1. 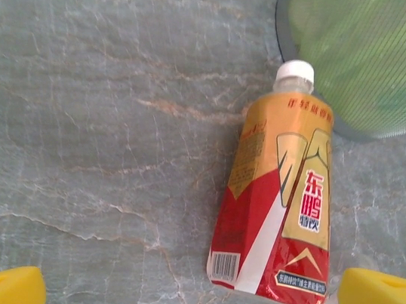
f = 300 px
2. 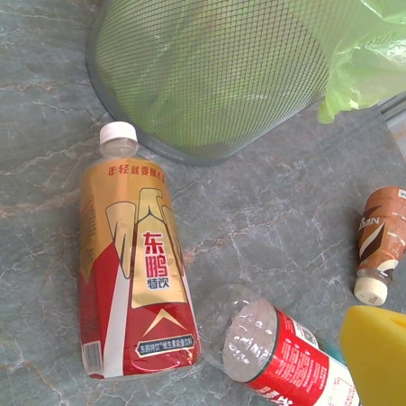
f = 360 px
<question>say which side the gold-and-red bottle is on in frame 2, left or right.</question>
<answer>left</answer>
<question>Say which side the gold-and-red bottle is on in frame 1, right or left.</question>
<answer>right</answer>
